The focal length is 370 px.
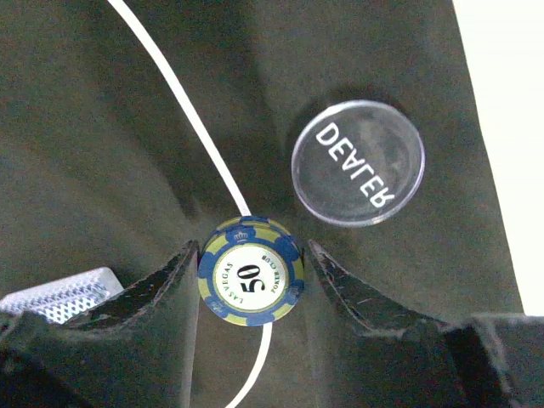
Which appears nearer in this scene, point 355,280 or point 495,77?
point 355,280

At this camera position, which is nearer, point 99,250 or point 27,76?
point 27,76

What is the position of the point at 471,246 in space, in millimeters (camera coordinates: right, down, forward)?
(87, 19, 165)

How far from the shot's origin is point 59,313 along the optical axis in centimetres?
16.4

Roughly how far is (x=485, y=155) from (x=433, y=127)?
0.025 meters

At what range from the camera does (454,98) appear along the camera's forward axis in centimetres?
13.6

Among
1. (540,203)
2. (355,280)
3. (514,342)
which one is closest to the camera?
(514,342)

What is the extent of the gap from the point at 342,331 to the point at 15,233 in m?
0.159

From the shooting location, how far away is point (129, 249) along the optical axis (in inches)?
6.55

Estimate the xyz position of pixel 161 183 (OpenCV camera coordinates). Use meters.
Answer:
(-0.047, -0.009, 0.151)

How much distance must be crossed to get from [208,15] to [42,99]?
7.2cm

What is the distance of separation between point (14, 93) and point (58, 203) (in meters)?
0.048

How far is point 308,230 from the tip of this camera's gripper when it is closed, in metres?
0.028

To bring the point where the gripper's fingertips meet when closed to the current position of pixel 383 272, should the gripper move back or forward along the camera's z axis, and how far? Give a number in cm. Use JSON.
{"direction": "forward", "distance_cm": 2.2}

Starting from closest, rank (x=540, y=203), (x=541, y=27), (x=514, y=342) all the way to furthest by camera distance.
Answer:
(x=514, y=342) < (x=541, y=27) < (x=540, y=203)

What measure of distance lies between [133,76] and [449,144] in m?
0.122

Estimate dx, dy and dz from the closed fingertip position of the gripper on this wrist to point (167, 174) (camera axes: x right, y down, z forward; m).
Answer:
(-0.035, -0.030, 0.001)

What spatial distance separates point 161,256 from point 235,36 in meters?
0.100

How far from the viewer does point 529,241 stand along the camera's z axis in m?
0.163

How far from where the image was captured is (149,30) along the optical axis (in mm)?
125

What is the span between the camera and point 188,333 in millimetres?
114

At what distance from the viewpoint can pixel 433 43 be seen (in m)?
0.128

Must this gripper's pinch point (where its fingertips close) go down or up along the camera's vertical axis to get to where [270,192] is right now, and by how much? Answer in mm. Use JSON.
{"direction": "up", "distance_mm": 23}

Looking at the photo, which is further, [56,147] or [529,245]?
[529,245]

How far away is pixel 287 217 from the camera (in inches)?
6.24

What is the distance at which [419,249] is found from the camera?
0.165 meters

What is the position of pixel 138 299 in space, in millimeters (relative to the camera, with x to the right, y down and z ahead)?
(-32, 23, 86)
